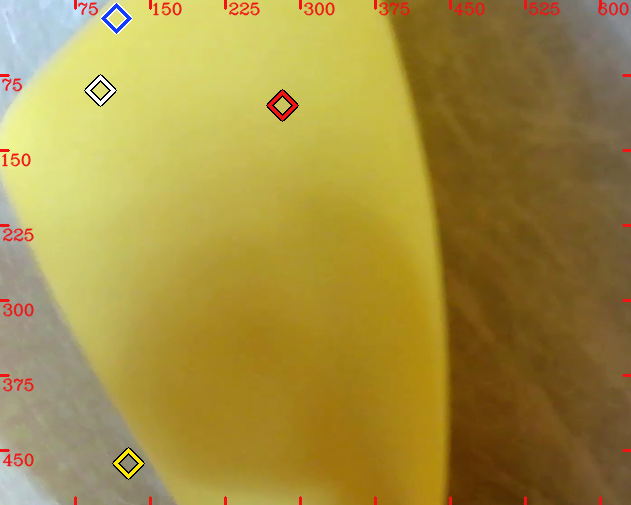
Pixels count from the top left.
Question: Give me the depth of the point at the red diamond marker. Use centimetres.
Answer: 8 centimeters.

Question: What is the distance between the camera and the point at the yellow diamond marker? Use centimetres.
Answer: 16 centimeters.

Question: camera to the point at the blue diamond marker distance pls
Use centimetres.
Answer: 10 centimeters.

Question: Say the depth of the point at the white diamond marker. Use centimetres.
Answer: 11 centimeters.

